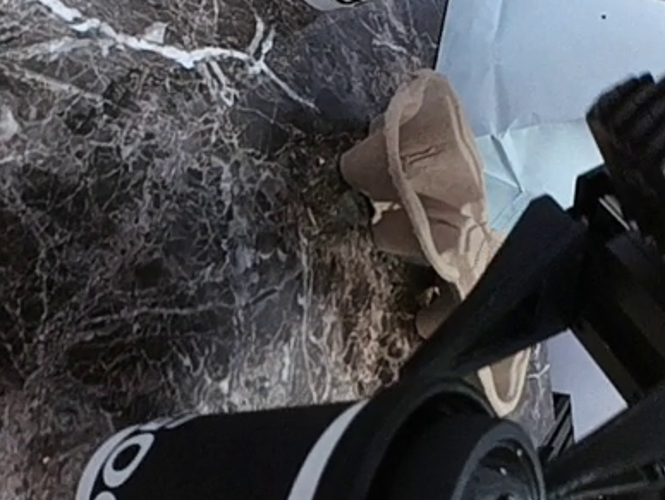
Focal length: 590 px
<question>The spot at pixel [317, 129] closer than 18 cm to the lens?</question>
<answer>no</answer>
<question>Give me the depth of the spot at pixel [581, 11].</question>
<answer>The spot at pixel [581, 11] sits about 0.356 m away.</answer>
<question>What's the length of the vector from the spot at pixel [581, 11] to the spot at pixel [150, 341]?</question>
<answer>~0.343 m</answer>
